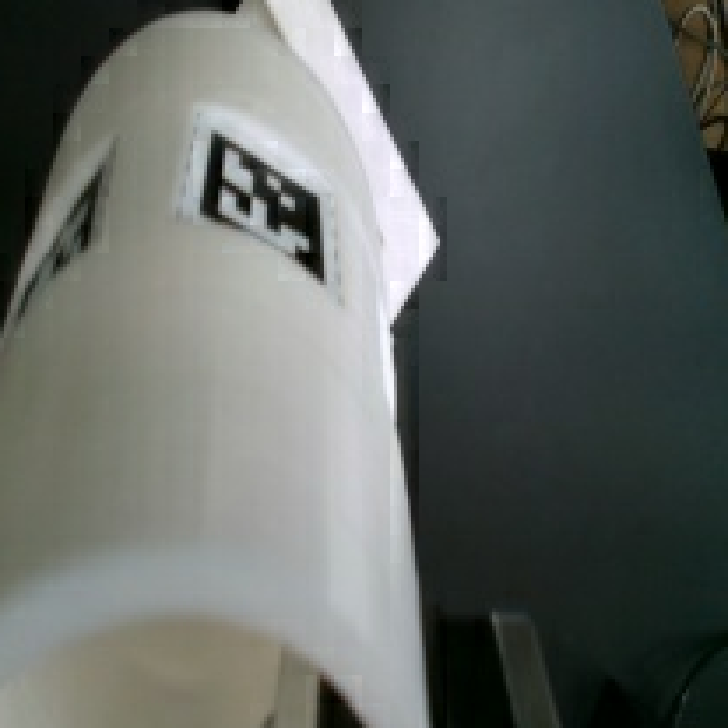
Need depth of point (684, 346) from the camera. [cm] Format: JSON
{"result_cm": 34.7}

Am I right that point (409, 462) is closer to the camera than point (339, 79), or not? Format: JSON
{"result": false}

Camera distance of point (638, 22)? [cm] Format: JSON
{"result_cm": 30.7}

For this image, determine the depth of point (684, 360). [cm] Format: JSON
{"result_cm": 34.9}

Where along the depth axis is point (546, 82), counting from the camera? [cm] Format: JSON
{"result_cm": 30.1}

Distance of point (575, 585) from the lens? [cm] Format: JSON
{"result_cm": 35.9}

